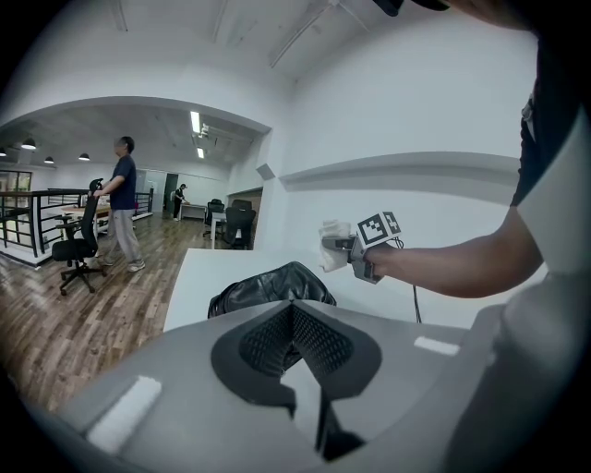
Comparing the cloth at pixel column 331, row 254 with the backpack at pixel column 269, row 286, the nearer to the camera is the cloth.
The z-distance from the camera to point column 198, row 152 is 4.23 metres.
Point column 237, row 193 is at a depth of 3.85 metres.
Relative to the camera, point column 167, row 292 sits at a depth of 1.17 metres.
In camera coordinates, point column 383, row 224 has a depth of 0.25 metres.
